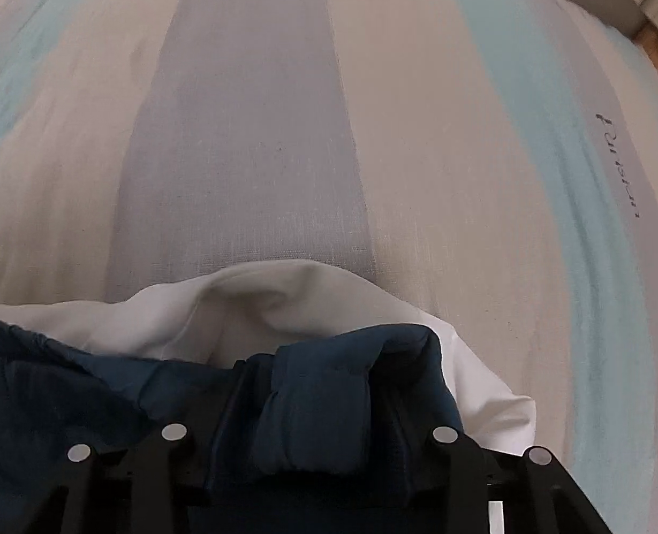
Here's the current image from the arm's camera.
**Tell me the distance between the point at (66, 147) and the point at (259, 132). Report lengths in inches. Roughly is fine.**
5 in.

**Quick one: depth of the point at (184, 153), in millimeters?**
163 mm.

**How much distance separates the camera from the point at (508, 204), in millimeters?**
186 mm.

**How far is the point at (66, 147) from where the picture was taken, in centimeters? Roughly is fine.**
15 cm.

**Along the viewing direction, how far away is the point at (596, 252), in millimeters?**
192 mm.

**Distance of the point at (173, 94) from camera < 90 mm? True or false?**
False.

